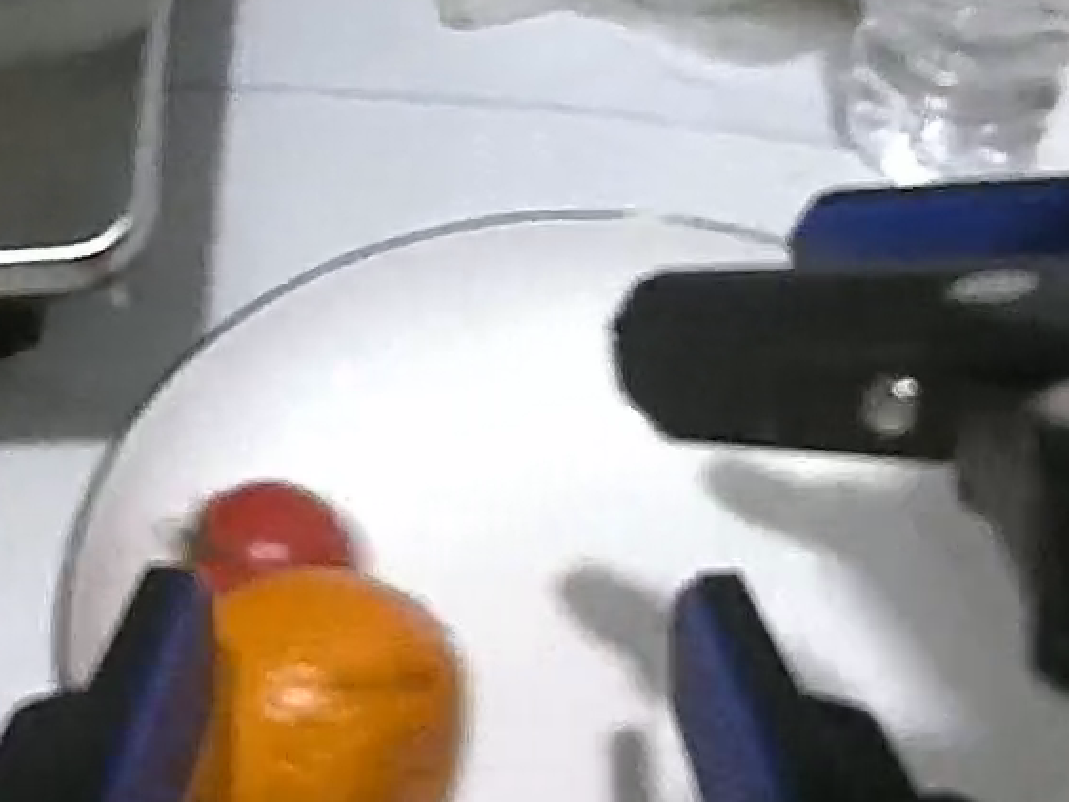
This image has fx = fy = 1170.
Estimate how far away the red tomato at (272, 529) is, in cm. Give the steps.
Real span: about 2.4 cm
Edges: (191, 547), (340, 516)
Span in the image = sqrt((340 - 191)^2 + (547 - 516)^2) = 152 px
Depth = focal length * real span / span in the image = 1170 * 2.4 / 152 = 18.5 cm
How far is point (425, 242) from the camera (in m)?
0.234
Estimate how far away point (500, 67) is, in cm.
35.7
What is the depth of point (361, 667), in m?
0.140
